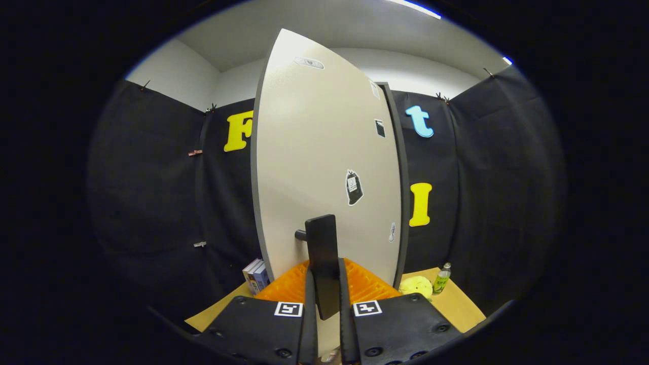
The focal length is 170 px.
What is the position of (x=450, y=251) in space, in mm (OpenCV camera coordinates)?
(790, 466, 792)

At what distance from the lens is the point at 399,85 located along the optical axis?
2.785ft

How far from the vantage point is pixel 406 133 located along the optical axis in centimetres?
82.3

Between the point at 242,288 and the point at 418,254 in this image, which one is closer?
the point at 242,288

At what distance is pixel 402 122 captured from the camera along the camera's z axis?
0.82 meters

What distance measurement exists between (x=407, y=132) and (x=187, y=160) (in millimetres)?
1371

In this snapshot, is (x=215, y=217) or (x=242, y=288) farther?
(x=215, y=217)

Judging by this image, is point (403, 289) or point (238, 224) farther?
point (238, 224)

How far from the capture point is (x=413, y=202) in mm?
835

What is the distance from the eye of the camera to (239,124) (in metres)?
0.89

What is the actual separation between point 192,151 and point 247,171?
479 mm

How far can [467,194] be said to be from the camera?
73.4 cm

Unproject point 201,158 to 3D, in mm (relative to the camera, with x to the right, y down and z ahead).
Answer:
(-859, -238, 865)

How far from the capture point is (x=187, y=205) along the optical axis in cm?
75.2

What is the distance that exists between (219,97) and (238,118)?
45.5 cm

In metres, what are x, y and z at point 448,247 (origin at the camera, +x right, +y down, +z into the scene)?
(0.760, 0.425, 0.788)

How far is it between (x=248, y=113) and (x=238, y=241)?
0.93 metres

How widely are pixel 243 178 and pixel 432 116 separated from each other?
1.24 m

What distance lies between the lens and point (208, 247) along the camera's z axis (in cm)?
82.8

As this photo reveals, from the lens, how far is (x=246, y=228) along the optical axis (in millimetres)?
870

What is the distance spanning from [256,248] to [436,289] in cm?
100.1
